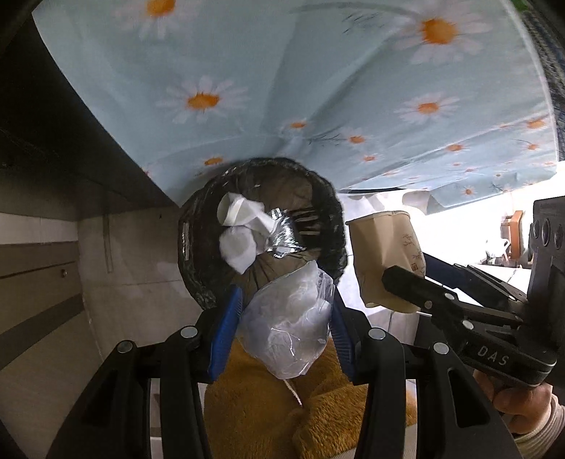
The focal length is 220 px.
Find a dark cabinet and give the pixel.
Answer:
(37,119)

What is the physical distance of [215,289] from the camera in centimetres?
31.3

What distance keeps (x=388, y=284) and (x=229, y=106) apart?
174 mm

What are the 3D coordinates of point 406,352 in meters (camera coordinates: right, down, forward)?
(0.048, 0.047, 0.067)

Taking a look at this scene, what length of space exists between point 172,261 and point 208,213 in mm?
525

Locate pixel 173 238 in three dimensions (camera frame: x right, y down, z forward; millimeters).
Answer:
(-399, 30, 754)

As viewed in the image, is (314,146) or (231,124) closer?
(231,124)

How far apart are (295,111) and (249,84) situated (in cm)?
6.1

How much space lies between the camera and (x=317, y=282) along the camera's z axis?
10.3 centimetres

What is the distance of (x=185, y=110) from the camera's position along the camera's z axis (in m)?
0.139

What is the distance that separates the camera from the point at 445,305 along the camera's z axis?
96mm

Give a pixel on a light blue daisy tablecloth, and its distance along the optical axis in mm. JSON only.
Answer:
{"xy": [284, 83], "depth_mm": 129}

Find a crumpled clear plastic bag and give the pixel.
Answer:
[287, 326]

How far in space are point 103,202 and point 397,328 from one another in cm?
159.3

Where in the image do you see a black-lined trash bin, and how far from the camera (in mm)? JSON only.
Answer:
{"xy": [320, 196], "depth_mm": 359}

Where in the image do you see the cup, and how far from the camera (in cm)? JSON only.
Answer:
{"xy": [385, 254], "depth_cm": 14.5}

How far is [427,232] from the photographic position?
1.129 m

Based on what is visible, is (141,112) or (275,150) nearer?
(141,112)

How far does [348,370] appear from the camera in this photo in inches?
2.71

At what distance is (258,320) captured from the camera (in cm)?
9.5

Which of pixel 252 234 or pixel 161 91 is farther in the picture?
pixel 252 234

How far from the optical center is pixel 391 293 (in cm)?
14.0
